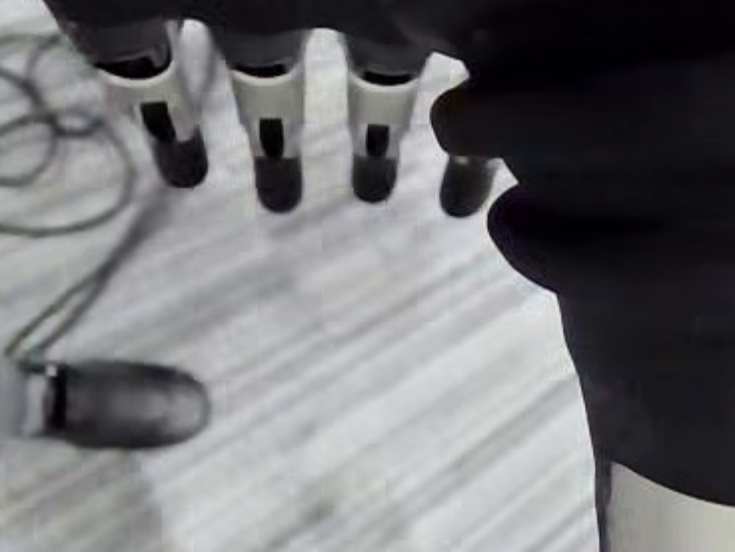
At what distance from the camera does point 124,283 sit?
521 mm

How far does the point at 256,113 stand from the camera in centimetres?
16.2

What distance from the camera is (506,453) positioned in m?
0.58

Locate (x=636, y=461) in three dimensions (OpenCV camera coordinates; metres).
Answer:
(0.028, 0.020, 0.064)

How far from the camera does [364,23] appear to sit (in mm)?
105

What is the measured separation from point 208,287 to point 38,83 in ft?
0.80

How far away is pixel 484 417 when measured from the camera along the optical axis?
58.7 centimetres

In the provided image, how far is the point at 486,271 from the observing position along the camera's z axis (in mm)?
640

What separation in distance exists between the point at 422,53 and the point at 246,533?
0.46m

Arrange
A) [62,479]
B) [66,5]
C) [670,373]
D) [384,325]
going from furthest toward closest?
[384,325]
[62,479]
[66,5]
[670,373]

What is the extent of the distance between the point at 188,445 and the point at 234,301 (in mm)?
132

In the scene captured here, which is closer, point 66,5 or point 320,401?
point 66,5

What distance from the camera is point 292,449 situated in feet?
1.71

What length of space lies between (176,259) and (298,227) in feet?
0.39

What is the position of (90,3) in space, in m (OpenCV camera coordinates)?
(-0.047, -0.046, 0.102)

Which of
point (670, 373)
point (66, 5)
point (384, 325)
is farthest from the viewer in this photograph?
point (384, 325)

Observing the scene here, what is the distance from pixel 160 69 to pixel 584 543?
593 millimetres

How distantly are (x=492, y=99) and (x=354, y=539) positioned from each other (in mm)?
518

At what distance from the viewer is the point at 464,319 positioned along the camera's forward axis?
613mm

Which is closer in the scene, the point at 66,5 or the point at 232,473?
the point at 66,5

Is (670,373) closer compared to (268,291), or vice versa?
(670,373)

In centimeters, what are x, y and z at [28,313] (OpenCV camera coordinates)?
(-28.2, 3.1, 49.0)

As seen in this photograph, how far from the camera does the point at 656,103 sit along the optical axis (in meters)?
0.05
